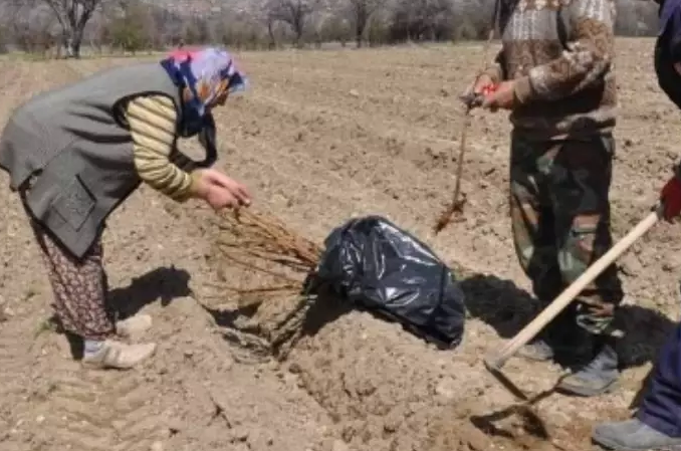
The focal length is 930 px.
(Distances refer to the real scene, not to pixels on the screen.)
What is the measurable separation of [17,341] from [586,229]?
123 inches

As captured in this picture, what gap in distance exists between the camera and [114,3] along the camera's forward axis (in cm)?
5556

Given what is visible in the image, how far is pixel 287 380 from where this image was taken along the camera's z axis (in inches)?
180

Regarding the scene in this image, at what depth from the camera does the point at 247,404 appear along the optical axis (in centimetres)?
408

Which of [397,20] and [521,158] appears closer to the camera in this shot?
[521,158]

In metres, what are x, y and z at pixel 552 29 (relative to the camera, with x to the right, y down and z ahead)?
(0.87, -0.80, 3.75)

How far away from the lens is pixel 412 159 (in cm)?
905

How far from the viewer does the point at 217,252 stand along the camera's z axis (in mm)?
6444

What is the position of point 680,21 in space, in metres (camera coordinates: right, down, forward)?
(1.11, -0.67, 2.95)

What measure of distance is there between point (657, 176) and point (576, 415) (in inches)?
164

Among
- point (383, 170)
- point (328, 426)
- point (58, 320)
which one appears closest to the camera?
point (328, 426)

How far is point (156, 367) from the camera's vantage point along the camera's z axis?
4.66 meters

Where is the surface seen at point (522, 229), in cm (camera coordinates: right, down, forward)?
(82, 2, 415)

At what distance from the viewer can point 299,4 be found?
63517mm

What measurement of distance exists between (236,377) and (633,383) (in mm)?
1807

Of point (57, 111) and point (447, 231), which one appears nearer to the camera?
point (57, 111)

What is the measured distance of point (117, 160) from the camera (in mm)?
4394

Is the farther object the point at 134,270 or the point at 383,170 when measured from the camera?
the point at 383,170

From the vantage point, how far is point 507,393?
3985mm

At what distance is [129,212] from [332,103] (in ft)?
22.9

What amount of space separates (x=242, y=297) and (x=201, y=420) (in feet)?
5.14

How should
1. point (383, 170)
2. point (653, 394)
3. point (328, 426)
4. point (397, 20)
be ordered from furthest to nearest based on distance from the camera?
point (397, 20), point (383, 170), point (328, 426), point (653, 394)

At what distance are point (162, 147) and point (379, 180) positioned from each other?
4190 mm
